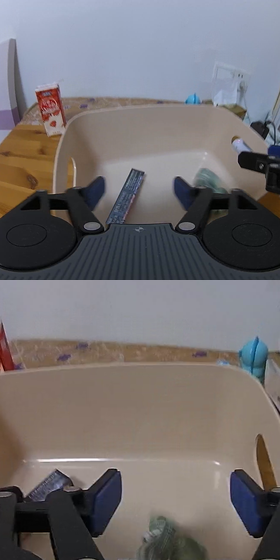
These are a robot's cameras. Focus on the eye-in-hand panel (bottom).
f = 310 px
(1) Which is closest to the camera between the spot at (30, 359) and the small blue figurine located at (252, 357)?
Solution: the small blue figurine located at (252, 357)
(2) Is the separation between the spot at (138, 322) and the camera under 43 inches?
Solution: yes
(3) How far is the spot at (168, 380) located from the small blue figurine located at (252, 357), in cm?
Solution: 20.2 centimetres
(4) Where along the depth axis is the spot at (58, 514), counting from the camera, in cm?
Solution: 8.3 centimetres
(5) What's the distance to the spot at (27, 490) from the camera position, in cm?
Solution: 33.1 centimetres
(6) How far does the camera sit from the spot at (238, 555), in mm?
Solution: 239 millimetres
